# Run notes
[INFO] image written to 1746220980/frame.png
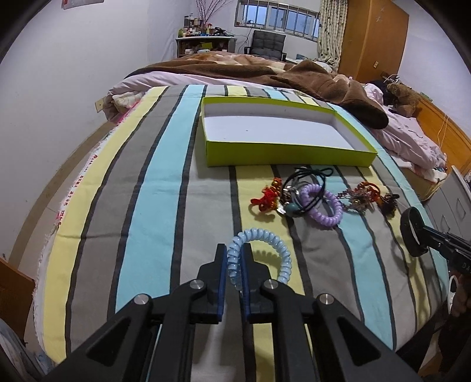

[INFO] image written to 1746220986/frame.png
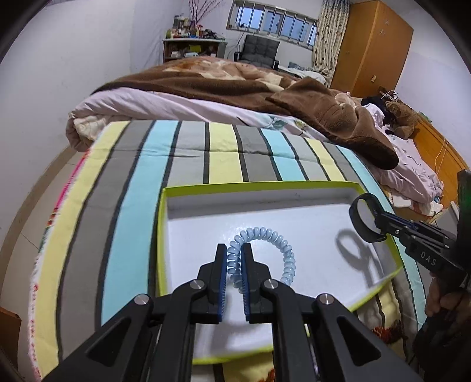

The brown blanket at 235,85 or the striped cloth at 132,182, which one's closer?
striped cloth
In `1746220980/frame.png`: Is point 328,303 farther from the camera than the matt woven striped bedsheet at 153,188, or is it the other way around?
matt woven striped bedsheet at 153,188
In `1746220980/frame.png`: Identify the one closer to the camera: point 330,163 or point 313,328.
point 313,328
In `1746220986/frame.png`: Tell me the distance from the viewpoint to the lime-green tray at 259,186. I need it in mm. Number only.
195
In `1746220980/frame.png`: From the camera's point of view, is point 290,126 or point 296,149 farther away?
point 290,126
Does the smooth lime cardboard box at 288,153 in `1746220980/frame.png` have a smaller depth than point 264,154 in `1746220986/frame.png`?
yep
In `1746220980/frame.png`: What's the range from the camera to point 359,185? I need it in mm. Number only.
197
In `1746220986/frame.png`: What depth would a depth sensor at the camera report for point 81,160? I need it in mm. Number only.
210
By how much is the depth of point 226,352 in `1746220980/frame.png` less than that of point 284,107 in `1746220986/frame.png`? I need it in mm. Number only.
432
